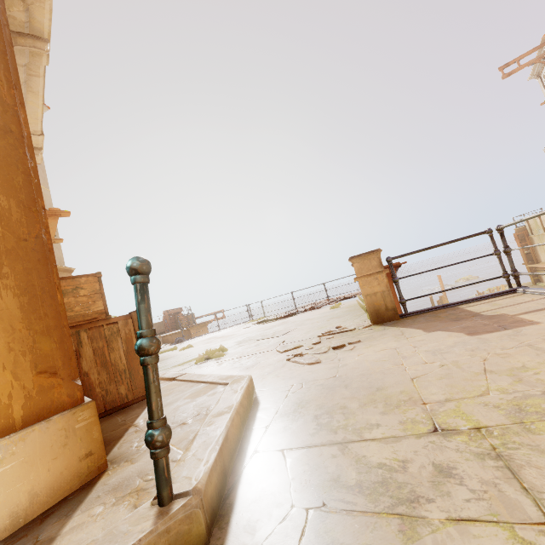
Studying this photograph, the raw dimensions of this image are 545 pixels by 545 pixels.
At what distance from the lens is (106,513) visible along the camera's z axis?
117 cm

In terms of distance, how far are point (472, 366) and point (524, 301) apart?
7.27 ft

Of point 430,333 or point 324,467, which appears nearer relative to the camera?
point 324,467

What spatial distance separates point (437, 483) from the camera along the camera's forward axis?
3.44ft

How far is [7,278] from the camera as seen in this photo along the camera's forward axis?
148 centimetres

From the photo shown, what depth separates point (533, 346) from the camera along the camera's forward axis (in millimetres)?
2021

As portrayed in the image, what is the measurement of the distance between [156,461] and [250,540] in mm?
462

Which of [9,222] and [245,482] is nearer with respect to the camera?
[245,482]

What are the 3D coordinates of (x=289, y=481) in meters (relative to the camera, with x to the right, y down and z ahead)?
(0.08, 0.99, 1.29)

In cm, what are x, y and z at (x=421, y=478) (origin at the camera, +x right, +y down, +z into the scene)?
(60, 82, 109)

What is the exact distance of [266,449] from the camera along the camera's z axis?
1.63 meters

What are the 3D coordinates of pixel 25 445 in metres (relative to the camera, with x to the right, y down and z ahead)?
(-1.20, 0.84, 1.33)

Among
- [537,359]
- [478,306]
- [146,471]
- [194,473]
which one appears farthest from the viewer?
[478,306]

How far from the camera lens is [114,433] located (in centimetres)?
217

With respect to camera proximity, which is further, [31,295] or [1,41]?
[1,41]

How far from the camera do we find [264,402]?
2.40 metres

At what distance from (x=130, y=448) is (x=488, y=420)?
6.84ft

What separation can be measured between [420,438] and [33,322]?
2.14 m

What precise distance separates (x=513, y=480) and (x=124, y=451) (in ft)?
6.64

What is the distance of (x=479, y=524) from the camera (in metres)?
0.85

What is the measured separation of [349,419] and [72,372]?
1718 millimetres

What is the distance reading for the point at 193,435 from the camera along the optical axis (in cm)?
172

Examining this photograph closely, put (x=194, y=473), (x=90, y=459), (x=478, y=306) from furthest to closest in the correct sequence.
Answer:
(x=478, y=306)
(x=90, y=459)
(x=194, y=473)
